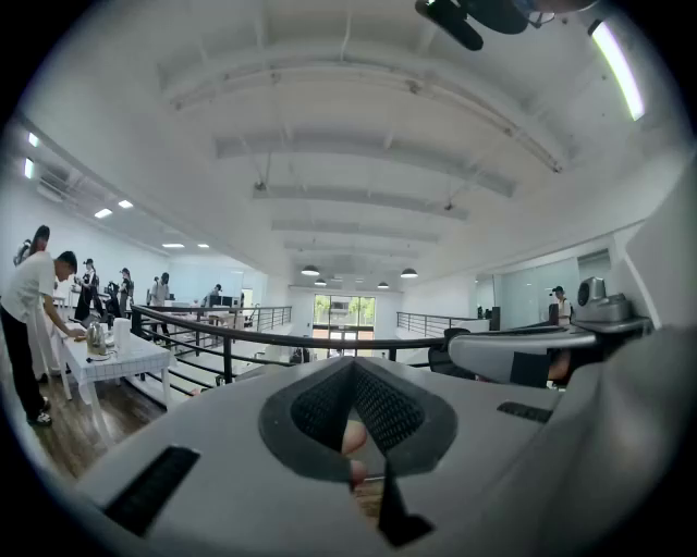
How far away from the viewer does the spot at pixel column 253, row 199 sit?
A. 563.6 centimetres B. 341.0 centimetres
B

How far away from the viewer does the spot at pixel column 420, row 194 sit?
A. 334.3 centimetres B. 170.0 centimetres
A

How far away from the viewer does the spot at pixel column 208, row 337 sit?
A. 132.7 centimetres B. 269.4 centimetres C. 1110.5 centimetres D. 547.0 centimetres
B

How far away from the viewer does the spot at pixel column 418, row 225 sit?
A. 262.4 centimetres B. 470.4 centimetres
B

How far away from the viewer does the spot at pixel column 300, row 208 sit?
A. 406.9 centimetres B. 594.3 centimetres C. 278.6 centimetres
A

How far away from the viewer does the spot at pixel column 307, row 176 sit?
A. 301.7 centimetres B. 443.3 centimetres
A

